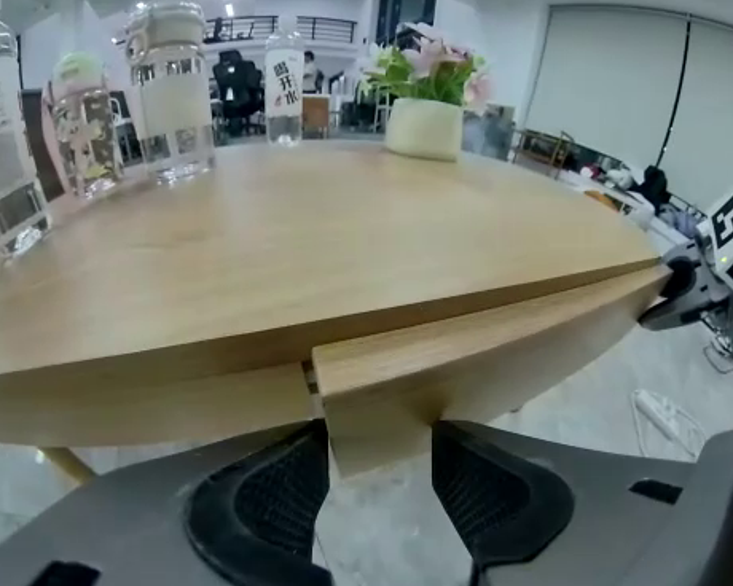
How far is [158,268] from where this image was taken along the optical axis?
73 millimetres

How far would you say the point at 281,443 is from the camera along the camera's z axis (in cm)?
6.5

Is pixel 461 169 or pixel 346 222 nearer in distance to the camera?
pixel 346 222

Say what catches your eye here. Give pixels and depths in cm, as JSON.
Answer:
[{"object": "flower pot", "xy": [421, 123], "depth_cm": 27.1}]

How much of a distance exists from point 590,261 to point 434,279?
10.0 centimetres

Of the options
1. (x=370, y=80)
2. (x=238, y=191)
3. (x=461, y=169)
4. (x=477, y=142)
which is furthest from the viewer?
(x=477, y=142)

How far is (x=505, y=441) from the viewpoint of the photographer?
61mm

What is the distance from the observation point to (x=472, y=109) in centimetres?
25.2

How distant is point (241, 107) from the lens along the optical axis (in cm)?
266.4

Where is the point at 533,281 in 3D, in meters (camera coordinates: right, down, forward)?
(0.062, -0.005, 0.079)

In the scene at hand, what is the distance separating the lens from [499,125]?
2.375 m

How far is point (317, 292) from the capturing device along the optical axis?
0.220 feet

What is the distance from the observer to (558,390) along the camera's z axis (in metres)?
0.511

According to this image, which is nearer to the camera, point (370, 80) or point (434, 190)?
point (434, 190)

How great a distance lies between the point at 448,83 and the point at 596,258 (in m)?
0.294

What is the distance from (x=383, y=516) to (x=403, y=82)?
66.6 cm

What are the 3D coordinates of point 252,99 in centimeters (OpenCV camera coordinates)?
(-166.8, -282.4, 282.6)

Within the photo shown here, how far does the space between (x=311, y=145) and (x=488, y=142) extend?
10.252 ft
